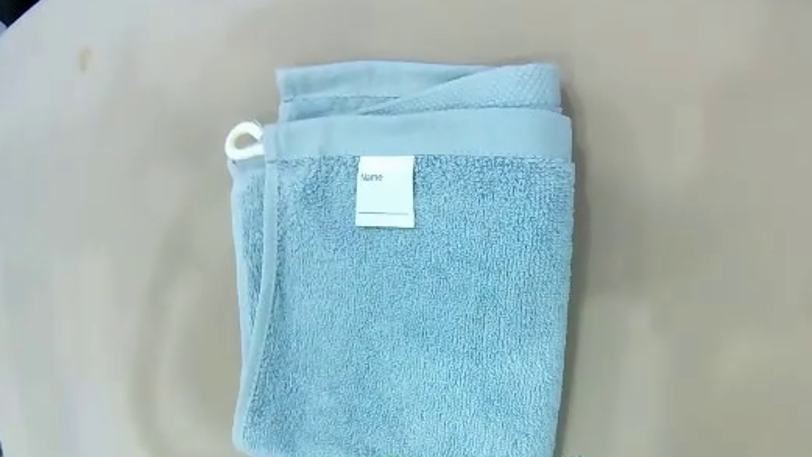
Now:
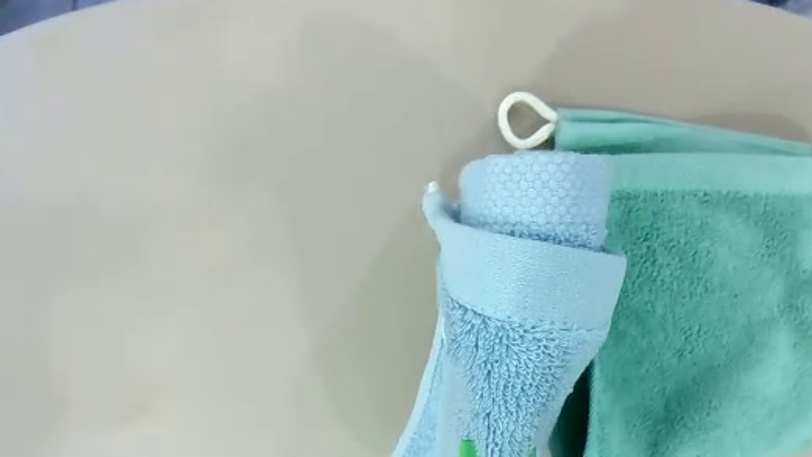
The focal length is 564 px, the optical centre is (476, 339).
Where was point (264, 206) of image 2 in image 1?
out of view
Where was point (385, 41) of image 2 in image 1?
out of view
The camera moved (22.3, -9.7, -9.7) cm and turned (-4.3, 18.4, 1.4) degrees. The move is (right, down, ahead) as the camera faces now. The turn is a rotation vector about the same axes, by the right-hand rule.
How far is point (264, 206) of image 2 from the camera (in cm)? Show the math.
In image 1: out of view, so can't triangulate
Depth ≈ 29.5 cm
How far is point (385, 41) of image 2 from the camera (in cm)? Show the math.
In image 1: out of view, so can't triangulate
Depth ≈ 27.1 cm
